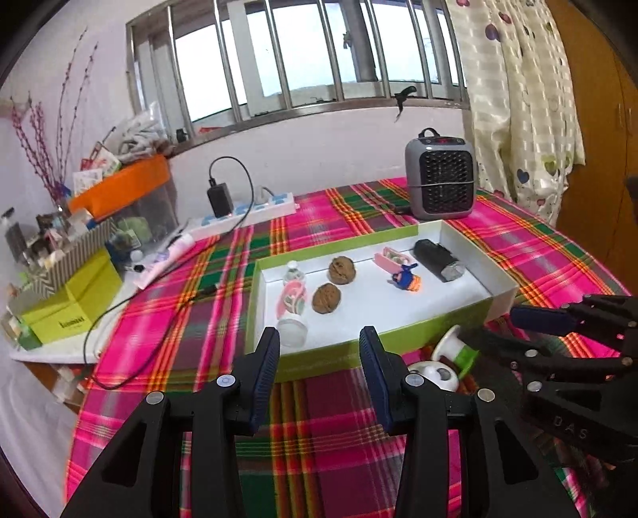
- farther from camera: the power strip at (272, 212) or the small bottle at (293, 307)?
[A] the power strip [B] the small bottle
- A
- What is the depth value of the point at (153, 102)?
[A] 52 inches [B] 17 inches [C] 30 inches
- B
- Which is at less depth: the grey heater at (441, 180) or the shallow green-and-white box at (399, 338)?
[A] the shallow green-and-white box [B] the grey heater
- A
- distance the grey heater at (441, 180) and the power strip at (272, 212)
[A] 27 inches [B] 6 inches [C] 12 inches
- C
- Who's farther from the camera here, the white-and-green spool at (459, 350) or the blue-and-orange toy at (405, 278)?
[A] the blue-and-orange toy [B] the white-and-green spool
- A
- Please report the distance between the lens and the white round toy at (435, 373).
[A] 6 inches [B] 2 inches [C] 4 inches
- A
